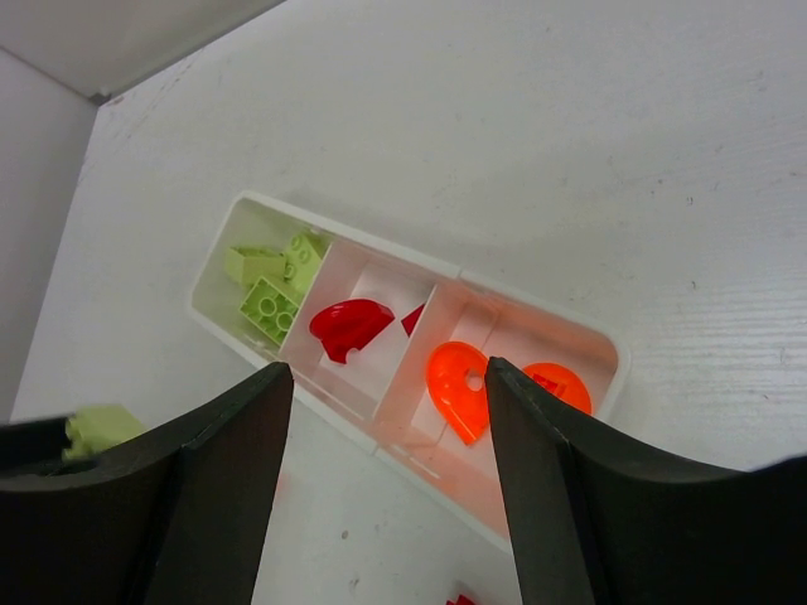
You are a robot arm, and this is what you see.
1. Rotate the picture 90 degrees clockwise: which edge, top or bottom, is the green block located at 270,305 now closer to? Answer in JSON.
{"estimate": "top"}
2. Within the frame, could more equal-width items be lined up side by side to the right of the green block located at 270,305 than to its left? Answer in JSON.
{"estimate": "yes"}
